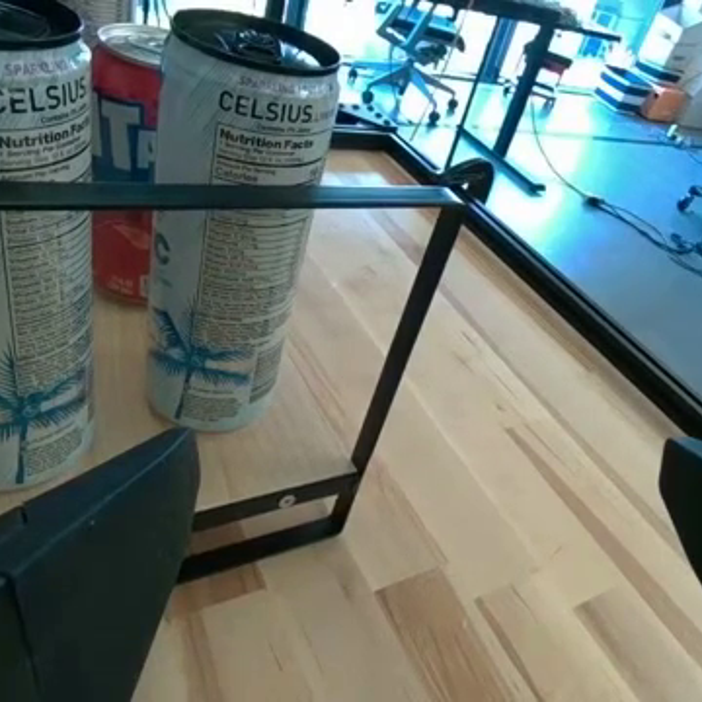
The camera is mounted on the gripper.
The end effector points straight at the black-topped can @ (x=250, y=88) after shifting 2.0 inches left and 2.5 inches up.
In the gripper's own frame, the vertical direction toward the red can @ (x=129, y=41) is up.
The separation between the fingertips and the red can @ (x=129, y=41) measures 9.7 inches.
